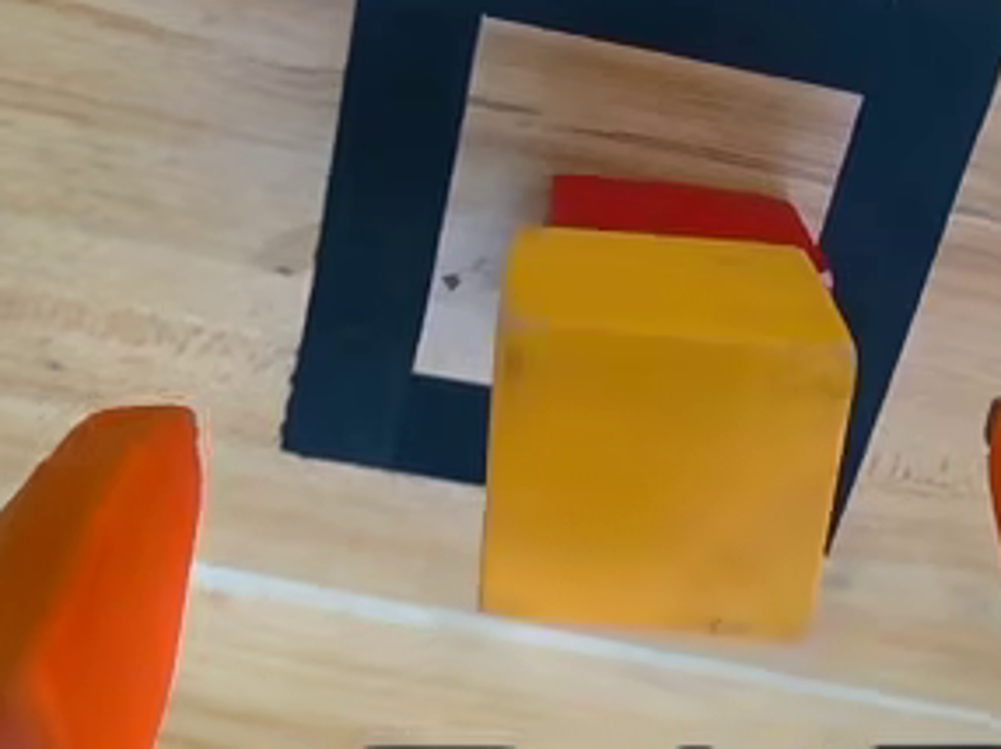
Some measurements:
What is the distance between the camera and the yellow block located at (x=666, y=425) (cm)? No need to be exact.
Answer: 16
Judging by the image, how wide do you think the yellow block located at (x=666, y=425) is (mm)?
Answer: 40
